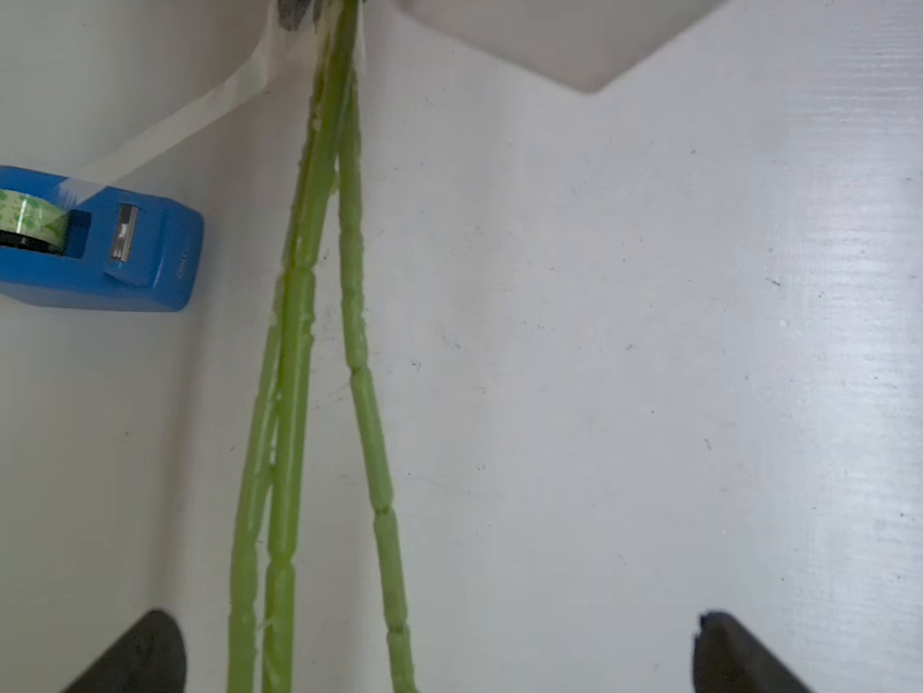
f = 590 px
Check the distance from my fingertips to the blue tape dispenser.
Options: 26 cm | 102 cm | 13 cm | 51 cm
26 cm
